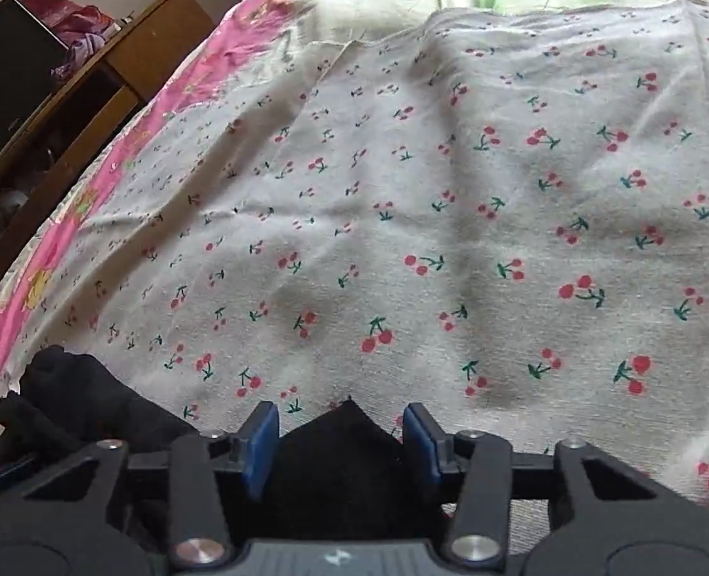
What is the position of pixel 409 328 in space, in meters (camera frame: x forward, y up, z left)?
(0.198, -0.017, -0.024)

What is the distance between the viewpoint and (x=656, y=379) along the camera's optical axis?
0.128 metres

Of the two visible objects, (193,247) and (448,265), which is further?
(193,247)

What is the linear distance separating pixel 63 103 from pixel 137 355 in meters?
1.174

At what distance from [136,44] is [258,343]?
122.9cm

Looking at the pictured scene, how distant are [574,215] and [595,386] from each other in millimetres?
76

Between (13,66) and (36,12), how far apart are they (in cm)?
23.7

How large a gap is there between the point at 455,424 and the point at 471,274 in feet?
0.213

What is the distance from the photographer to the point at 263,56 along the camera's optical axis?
20.32 inches

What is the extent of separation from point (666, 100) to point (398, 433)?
0.197 m

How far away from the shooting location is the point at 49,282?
0.443 meters

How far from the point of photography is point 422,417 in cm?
11.9

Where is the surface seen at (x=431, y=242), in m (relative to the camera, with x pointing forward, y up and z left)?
(0.219, 0.021, -0.036)

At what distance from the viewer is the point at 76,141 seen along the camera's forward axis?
3.339 ft

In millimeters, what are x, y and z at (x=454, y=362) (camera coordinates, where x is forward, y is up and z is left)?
(179, -29, -39)

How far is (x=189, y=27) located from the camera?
1.172 meters

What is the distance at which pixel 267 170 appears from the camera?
0.335 metres

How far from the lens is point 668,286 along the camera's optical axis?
0.458ft

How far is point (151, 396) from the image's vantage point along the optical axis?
0.842 ft

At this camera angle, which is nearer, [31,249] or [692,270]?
[692,270]

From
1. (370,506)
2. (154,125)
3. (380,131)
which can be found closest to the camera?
(370,506)

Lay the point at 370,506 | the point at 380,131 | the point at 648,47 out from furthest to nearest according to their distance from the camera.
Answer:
the point at 380,131
the point at 648,47
the point at 370,506

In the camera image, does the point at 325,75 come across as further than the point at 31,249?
No
